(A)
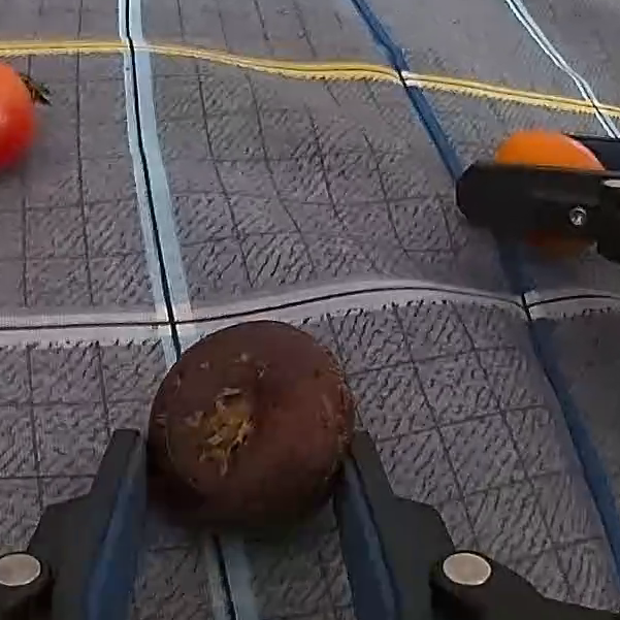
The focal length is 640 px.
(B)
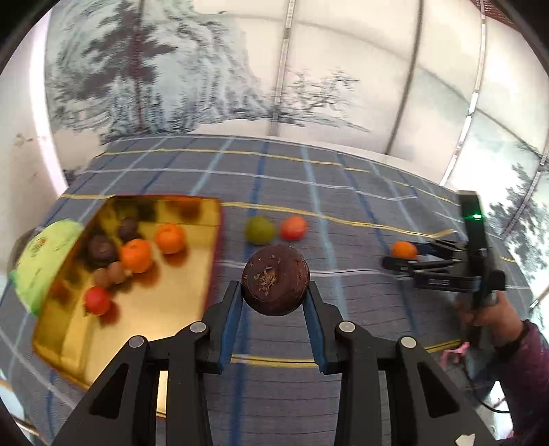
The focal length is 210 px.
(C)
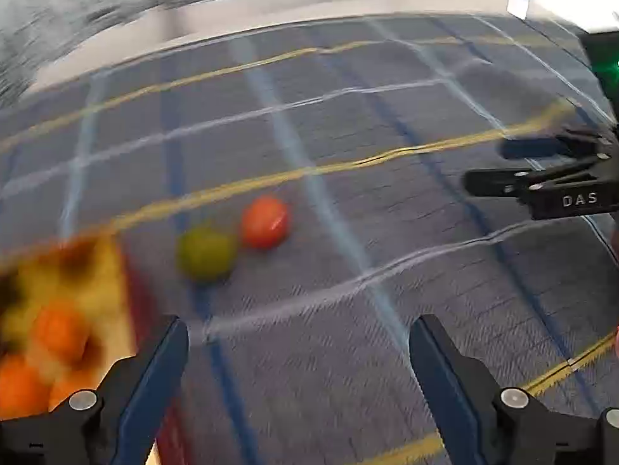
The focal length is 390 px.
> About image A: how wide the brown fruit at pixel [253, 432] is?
approximately 36 mm
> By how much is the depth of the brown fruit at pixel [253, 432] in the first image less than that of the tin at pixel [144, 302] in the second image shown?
81 mm
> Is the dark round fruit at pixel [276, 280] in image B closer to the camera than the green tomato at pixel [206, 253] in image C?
yep
